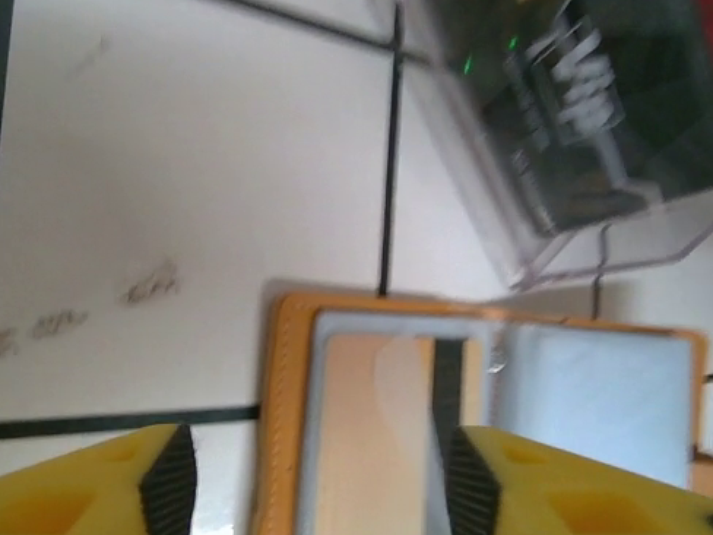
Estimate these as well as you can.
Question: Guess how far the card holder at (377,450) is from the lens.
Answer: Approximately 15.2 centimetres.

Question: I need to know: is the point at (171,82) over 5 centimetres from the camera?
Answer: yes

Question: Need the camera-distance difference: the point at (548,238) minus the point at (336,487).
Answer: 6.1 centimetres more distance.

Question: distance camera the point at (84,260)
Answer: Somewhere near 11.8 centimetres.

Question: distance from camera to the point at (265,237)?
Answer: 14.2 centimetres from the camera.

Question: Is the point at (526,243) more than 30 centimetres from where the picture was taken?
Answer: no

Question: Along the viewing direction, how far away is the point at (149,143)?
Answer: Approximately 12.5 centimetres.

